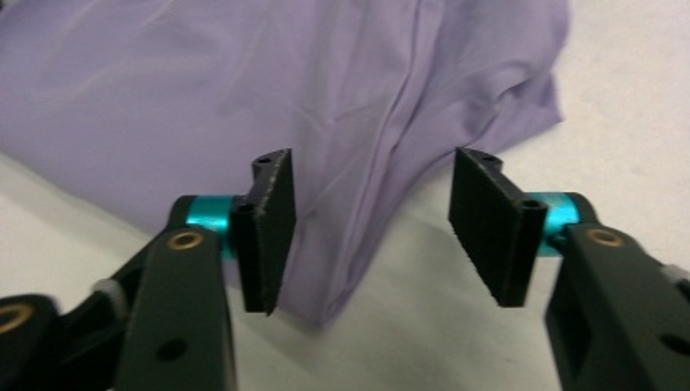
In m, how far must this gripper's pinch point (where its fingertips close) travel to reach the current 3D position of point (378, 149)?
0.02

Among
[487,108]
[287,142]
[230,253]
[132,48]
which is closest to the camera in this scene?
[230,253]

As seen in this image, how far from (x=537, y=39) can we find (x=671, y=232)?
8.4cm

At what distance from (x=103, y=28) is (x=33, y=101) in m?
0.05

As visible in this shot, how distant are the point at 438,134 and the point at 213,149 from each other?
93mm

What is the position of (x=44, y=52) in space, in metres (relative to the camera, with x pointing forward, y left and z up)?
(0.165, 0.141, 0.067)

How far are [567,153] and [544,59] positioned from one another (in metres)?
0.04

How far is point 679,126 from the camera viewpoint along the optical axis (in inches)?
5.15

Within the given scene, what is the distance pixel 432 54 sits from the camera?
0.436 feet

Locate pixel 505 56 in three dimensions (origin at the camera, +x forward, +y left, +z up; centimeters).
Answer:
(12.7, -5.8, 5.0)

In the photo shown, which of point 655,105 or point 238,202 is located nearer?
point 238,202

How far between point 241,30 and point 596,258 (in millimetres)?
163

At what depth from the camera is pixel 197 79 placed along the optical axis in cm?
16.0

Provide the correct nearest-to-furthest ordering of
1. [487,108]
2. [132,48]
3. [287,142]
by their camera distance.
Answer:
[487,108]
[287,142]
[132,48]

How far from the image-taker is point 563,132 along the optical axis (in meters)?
0.14

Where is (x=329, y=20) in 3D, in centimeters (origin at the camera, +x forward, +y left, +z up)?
(15.5, 0.7, 7.7)

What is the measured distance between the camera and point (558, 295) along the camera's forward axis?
0.242ft

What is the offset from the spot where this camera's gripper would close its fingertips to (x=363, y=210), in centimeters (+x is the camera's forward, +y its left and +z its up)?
(0.6, 0.2, 0.1)

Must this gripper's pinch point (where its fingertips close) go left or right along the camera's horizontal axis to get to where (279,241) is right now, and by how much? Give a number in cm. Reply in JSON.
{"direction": "left", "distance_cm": 2.5}

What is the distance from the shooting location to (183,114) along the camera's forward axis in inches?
6.13

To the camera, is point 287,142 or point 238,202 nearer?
point 238,202

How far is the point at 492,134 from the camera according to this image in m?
0.12

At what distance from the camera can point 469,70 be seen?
122 millimetres

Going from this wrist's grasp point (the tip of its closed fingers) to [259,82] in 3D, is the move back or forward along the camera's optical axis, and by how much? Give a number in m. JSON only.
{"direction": "forward", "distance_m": 0.044}

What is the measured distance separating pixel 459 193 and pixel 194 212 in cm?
7.0

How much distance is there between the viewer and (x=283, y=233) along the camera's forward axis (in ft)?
0.30

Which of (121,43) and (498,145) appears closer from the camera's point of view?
(498,145)
